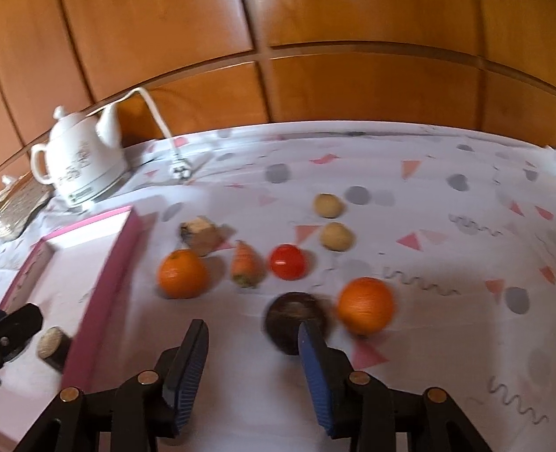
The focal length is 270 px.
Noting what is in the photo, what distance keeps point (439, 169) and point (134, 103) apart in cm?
54.3

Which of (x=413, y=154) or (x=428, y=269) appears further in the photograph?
(x=413, y=154)

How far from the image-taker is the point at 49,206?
47.8 centimetres

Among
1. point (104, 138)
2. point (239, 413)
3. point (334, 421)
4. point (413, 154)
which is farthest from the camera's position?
point (104, 138)

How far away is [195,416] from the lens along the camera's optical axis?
0.431 ft

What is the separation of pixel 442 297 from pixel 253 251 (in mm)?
173

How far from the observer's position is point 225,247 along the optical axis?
0.26 metres

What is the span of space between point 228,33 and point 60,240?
418 mm

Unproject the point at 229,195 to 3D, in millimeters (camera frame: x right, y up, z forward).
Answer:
(-56, 36, 316)

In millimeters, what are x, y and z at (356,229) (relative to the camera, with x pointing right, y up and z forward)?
(78, -3, 258)

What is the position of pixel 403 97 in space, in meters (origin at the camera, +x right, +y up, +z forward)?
(0.215, 0.221, 0.386)

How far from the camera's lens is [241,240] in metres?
0.26

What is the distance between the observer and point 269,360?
16.2 centimetres

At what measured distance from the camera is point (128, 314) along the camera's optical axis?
0.20 m

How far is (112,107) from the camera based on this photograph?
0.37 m

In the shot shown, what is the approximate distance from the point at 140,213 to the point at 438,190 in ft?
1.25

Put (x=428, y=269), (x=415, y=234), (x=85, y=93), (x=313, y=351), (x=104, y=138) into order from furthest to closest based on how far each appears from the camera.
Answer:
1. (x=85, y=93)
2. (x=104, y=138)
3. (x=415, y=234)
4. (x=428, y=269)
5. (x=313, y=351)

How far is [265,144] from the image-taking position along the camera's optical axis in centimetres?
43.3

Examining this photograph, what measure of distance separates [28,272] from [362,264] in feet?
1.37

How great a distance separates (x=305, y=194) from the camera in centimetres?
31.3

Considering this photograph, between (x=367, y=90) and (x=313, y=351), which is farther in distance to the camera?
(x=367, y=90)

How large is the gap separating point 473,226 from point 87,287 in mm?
422

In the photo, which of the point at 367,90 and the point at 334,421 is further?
the point at 367,90
